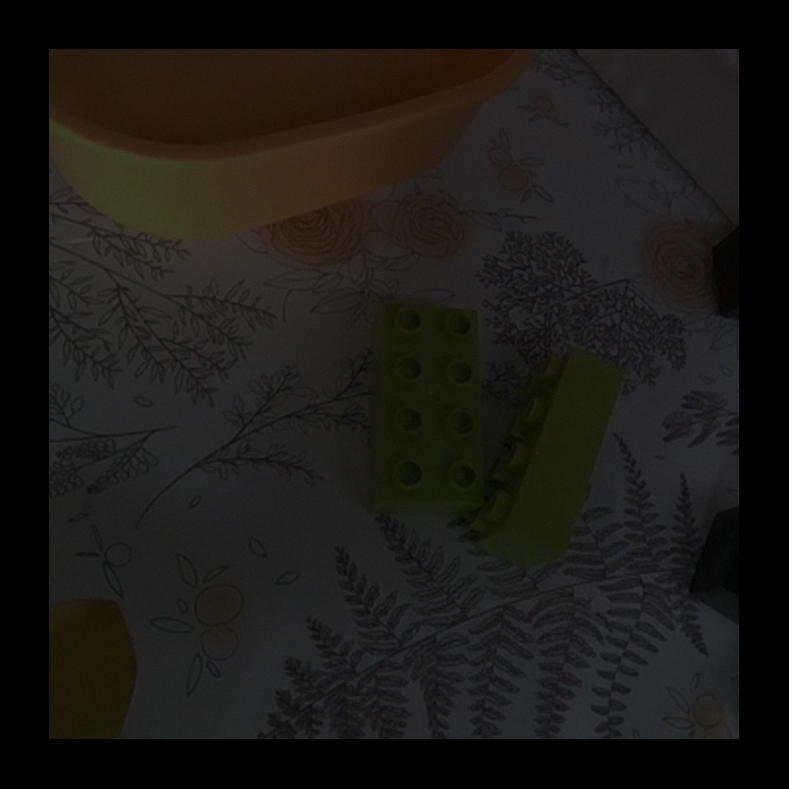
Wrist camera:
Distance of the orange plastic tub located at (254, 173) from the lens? 20.4 cm
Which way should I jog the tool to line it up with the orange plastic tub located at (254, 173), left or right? left
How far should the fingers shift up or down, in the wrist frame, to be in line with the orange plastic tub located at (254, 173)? up 2.5 cm
